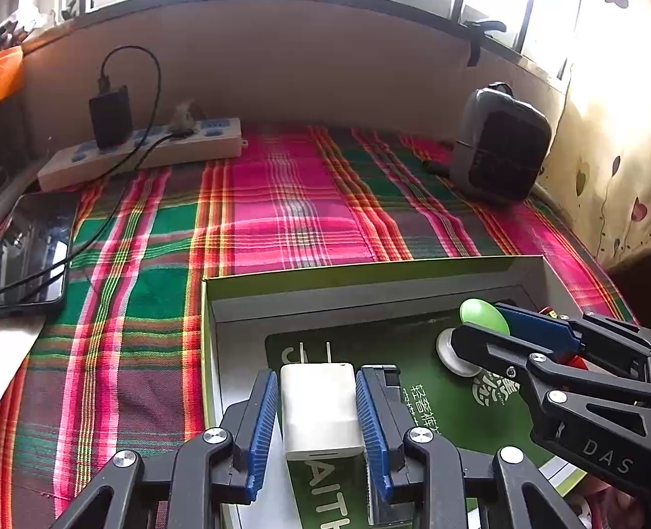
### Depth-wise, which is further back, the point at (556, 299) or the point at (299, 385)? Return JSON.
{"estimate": "point at (556, 299)"}

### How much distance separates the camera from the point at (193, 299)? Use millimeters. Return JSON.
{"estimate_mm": 167}

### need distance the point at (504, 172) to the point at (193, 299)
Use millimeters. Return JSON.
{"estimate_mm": 340}

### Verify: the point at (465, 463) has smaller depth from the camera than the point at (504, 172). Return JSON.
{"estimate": true}

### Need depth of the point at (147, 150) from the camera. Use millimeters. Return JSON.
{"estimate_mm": 269}

